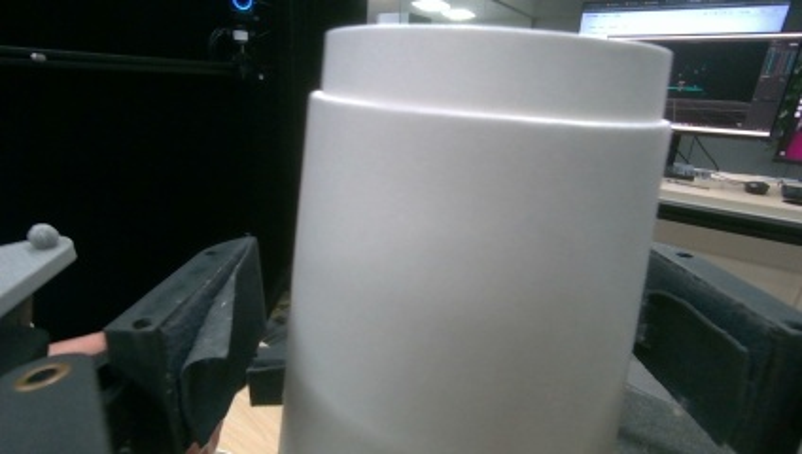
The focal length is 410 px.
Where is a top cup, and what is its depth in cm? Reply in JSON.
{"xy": [496, 76], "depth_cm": 5.7}
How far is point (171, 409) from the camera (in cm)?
5.8
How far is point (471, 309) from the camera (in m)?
0.061
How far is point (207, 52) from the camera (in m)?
1.316
